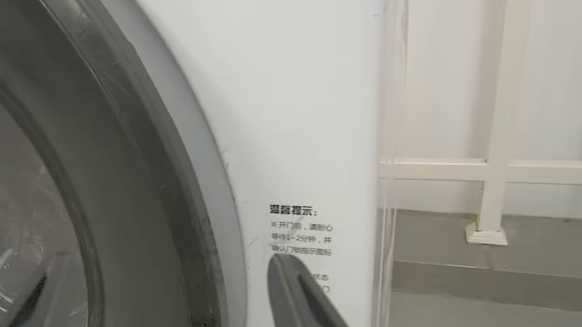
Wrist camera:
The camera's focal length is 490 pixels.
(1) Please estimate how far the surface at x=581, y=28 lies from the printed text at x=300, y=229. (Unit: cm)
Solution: 104.2
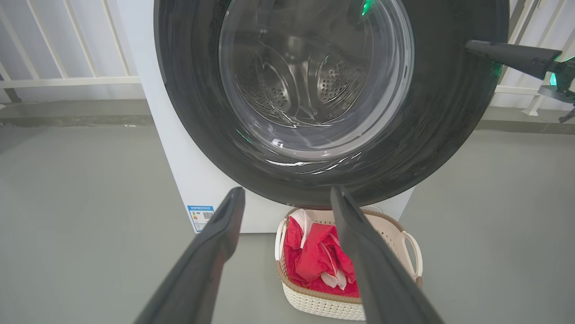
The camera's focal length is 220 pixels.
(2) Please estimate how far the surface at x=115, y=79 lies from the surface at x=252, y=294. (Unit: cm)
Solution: 122.0
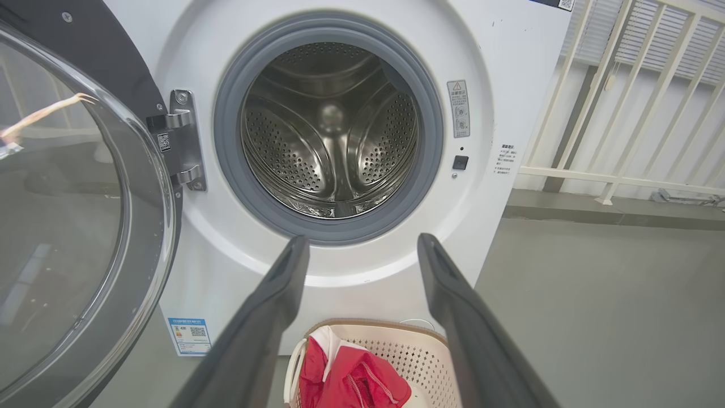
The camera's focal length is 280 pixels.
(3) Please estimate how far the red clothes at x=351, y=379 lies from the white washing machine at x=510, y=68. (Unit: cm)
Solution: 49.3
